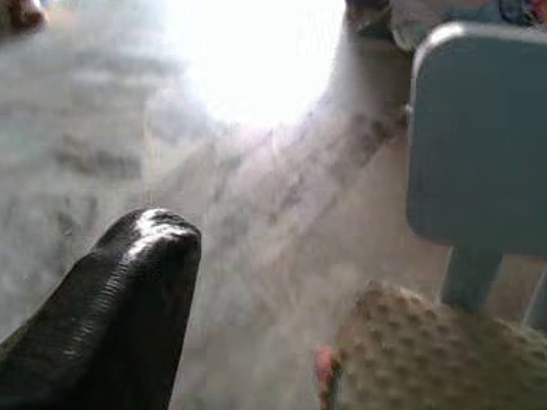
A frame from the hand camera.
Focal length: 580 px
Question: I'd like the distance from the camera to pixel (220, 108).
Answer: About 54.1 inches.

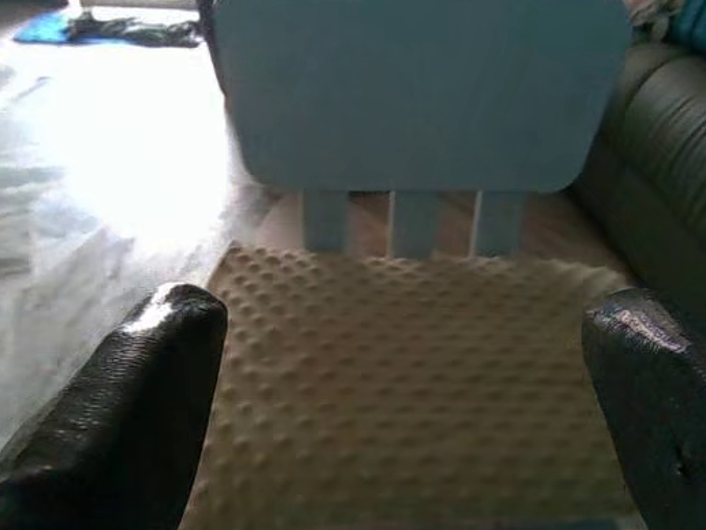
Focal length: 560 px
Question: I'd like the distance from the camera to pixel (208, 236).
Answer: About 49.3 inches.

